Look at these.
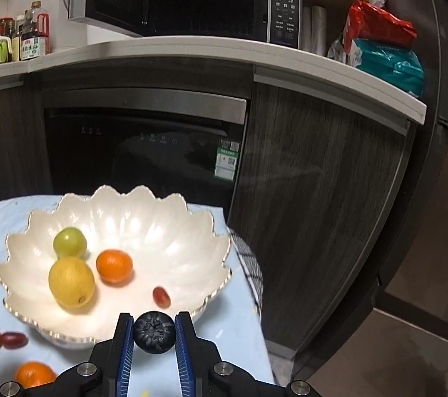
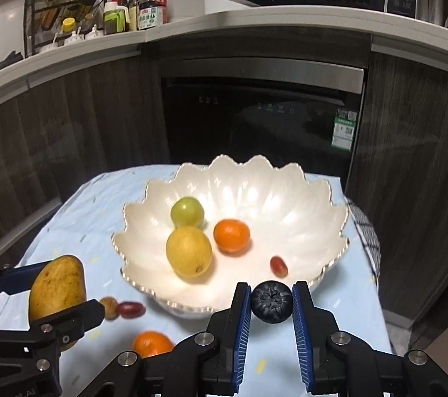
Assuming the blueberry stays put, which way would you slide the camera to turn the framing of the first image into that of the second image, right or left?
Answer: Left.
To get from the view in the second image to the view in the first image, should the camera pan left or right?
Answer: Right.
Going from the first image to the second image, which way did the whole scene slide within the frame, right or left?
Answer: Right.
